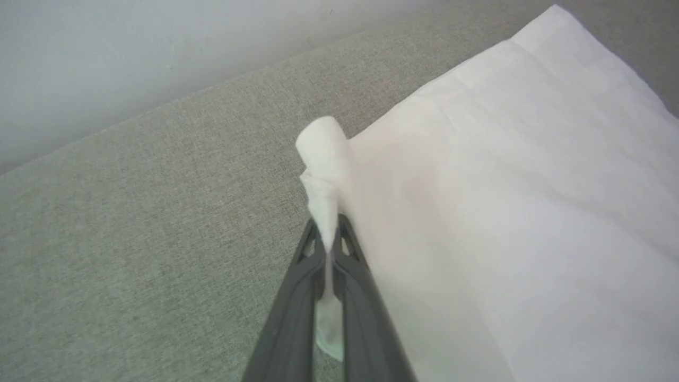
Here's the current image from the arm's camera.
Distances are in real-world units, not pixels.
Find the distance between point (200, 125) and point (546, 139).
0.225 m
Tell me the distance from the viewpoint to point (603, 147).
0.162 m
Please report the distance between the lens and point (110, 52).
0.203 m
What's the distance to point (536, 299) from the camera position?
0.127 m
I'd like the distance from the camera to point (546, 139).
0.163 m
camera distance: point (445, 255) less than point (200, 125)? Return a boolean.
true
What depth does the camera see point (603, 331) at?
0.121 m
